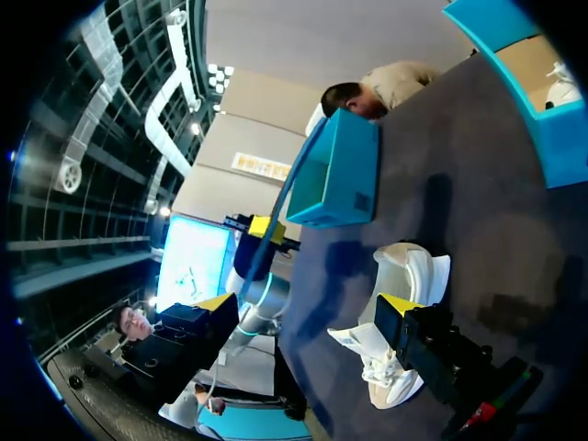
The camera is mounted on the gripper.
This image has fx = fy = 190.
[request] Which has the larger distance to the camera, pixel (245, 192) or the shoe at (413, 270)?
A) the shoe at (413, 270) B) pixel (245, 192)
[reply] B
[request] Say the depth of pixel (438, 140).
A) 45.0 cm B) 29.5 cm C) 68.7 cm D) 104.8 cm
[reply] B
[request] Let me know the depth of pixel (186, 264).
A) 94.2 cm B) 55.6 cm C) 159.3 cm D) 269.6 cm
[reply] C
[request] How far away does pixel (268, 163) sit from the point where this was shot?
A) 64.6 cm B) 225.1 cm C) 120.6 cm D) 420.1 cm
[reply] B
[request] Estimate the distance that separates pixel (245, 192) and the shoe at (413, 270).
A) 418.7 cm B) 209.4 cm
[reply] B
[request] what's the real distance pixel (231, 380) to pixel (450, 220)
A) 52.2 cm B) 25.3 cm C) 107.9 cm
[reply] C
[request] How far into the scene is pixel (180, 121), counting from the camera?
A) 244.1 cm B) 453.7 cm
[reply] B
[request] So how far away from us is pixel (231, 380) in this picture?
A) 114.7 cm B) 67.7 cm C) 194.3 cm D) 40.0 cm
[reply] B
